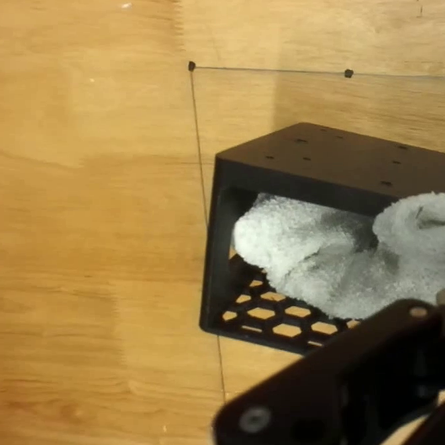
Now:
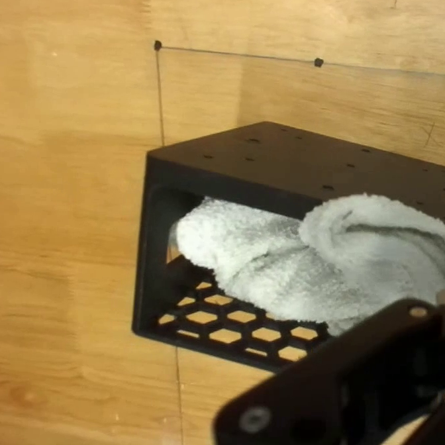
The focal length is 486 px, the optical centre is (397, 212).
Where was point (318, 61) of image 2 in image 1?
[348, 72]
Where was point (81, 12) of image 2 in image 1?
[116, 38]
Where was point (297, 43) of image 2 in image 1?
[327, 56]
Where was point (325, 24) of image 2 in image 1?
[354, 36]
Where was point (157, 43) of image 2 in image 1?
[191, 64]
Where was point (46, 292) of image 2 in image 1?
[91, 311]
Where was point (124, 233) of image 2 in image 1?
[165, 249]
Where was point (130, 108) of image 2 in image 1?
[167, 128]
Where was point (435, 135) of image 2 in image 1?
out of view
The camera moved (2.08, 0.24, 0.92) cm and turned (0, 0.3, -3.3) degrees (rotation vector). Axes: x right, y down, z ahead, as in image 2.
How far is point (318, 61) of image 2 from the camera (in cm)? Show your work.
Match in image 1: (348, 72)
Lens distortion: small
Corrected for the turn = (348, 72) rotated by (0, -0.3, 3.3) degrees = (354, 69)
Disparity in x = 354 - 318 = 36 px
Pixels from centre = 354 - 397 = -43 px
Depth = (focal length * move right - pixels from centre * move ahead) / disparity = (486 * 2.08 - (-43) * 0.92) / 36 = (1010.88 - (-39.56)) / 36 = 1050.44 / 36 = 29.2 cm
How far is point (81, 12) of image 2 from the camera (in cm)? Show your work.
Match in image 1: (116, 38)
Lens distortion: small
Corrected for the turn = (116, 38) rotated by (0, -0.3, 3.3) degrees = (123, 21)
Disparity in x = 123 - 81 = 42 px
Pixels from centre = 123 - 397 = -274 px
Depth = (focal length * move right - pixels from centre * move ahead) / disparity = (486 * 2.08 - (-274) * 0.92) / 42 = (1010.88 - (-252.08)) / 42 = 1262.96 / 42 = 30.1 cm
